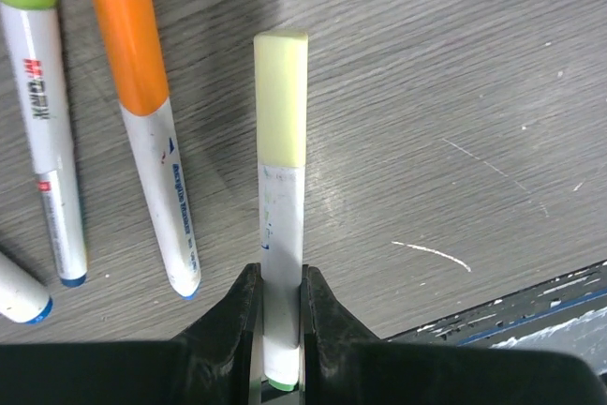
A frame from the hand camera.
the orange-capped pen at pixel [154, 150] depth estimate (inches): 4
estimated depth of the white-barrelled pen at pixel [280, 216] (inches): 4
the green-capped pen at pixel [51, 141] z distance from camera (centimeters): 10
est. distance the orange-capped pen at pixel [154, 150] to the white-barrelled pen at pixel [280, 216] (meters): 0.04
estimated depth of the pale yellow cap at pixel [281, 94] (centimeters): 9
